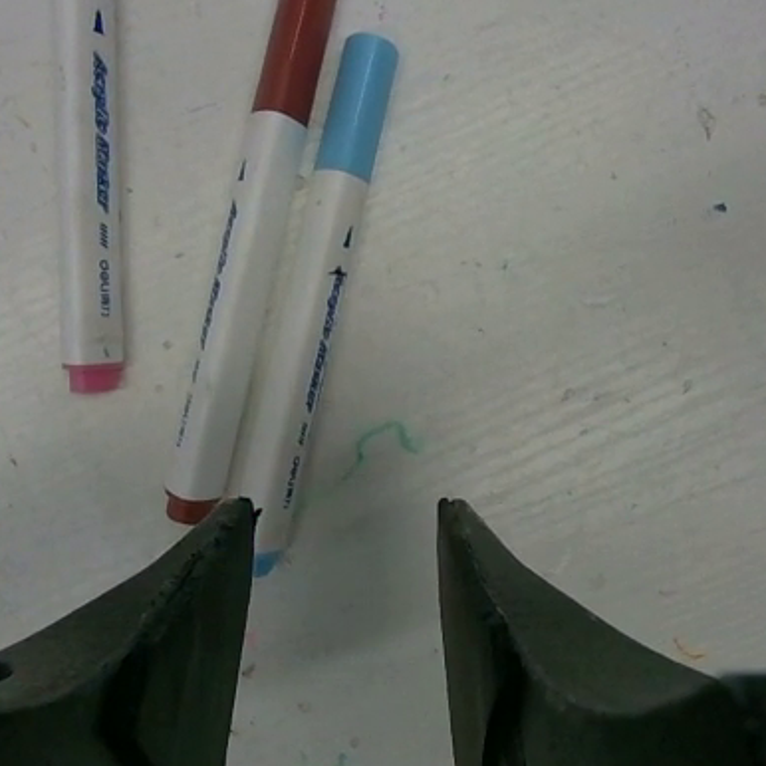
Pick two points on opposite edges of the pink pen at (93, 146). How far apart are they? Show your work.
Physical size: about 1.3 cm
Endpoints: (58, 148), (119, 146)
Size in pixels = sqrt((119 - 58)^2 + (148 - 146)^2) = 61 px
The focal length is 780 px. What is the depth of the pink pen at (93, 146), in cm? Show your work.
Distance = focal length * physical size / size in pixels = 780 * 1.3 / 61 = 16.6 cm
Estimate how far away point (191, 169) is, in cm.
17.4
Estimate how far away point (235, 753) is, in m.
0.19
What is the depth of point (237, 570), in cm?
11.8
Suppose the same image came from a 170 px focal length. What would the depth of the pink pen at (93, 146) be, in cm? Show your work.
Distance = focal length * physical size / size in pixels = 170 * 1.3 / 61 = 3.6 cm
